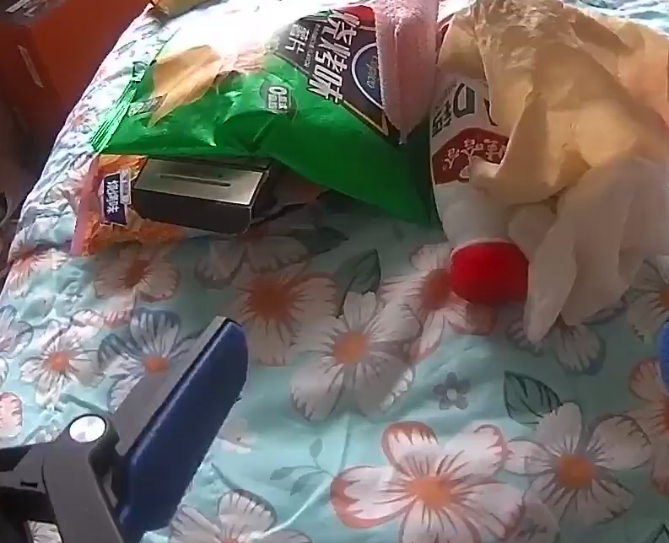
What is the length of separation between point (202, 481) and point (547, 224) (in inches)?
7.86

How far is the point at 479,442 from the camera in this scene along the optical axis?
22.0 centimetres

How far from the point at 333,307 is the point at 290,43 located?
0.517ft

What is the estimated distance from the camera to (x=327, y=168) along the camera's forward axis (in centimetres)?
27.8

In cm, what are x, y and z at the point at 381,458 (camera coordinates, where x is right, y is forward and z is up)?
(1.8, 22.6, -8.6)

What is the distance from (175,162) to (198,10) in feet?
0.98

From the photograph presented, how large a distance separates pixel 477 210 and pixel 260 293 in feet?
0.42

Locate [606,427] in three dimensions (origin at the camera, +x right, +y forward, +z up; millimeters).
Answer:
(121, 212, -78)

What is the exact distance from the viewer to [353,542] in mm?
203

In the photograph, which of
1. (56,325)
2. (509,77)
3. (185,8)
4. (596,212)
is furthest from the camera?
(185,8)

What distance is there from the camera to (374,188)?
11.27 inches

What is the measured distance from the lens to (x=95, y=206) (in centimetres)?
32.9

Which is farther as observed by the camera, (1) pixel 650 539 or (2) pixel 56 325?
(2) pixel 56 325

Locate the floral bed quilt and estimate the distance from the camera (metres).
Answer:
(452, 486), 0.211 metres

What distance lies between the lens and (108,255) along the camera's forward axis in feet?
1.07

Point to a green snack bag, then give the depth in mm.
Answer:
(250, 115), 264 mm

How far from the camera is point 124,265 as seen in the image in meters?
0.32

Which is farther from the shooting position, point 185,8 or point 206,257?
point 185,8

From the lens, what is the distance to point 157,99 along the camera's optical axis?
0.28 meters
